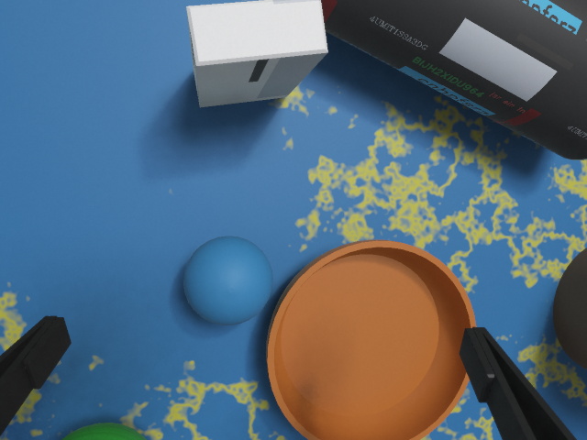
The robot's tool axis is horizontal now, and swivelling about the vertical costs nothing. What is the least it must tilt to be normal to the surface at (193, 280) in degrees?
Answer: 37
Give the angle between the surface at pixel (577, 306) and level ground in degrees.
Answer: 86
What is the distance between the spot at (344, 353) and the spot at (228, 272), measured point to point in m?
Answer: 0.069
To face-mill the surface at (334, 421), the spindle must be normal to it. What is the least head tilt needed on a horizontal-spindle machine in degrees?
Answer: 35
